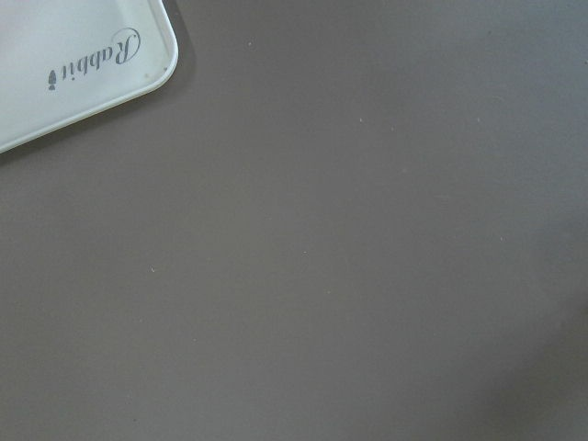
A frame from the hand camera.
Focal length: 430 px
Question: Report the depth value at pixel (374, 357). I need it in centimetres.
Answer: The depth is 34.0 cm.

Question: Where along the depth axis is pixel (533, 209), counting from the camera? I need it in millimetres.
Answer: Its depth is about 340 mm.

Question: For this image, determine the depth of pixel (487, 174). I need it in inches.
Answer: That's 13.5 in.

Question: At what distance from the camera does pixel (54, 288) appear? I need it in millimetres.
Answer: Maybe 352 mm.

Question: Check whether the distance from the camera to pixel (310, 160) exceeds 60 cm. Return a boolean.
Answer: False

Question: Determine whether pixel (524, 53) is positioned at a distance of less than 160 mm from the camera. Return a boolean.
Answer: False

